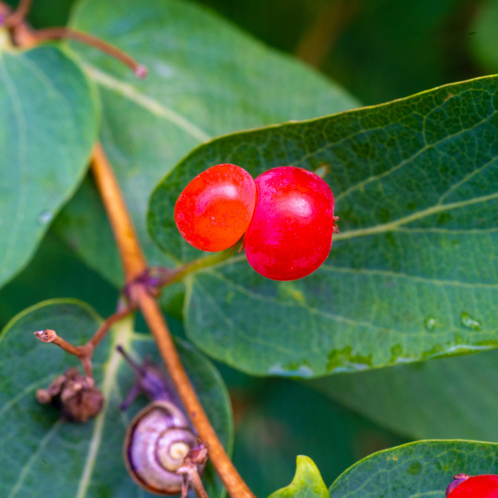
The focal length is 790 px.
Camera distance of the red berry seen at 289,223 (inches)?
Its depth is about 2.5 inches.
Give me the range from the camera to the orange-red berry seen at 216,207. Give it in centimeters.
6.1 centimeters from the camera.
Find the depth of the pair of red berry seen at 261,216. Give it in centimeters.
I'd say 6.3 centimeters.
